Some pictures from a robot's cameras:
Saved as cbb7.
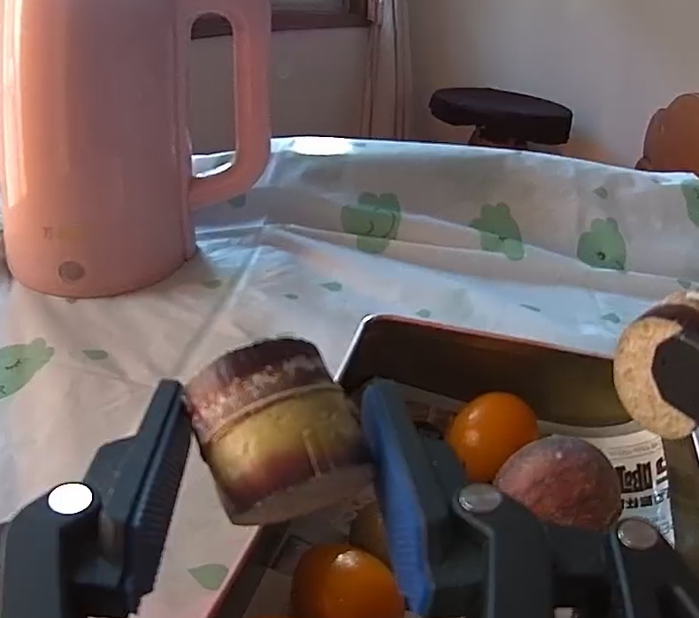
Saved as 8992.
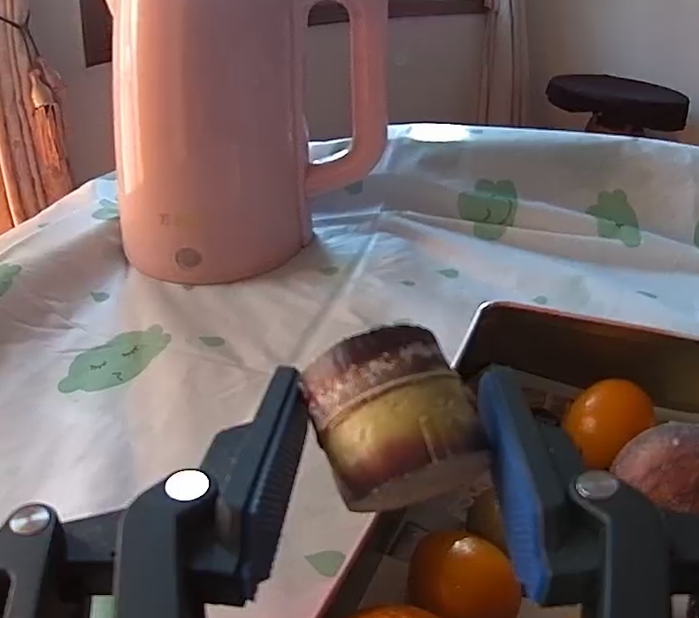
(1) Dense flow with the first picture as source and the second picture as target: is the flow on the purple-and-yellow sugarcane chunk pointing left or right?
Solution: Right.
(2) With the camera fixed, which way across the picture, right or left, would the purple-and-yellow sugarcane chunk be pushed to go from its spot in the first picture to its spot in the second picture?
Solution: Right.
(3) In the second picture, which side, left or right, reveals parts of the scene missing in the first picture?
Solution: Left.
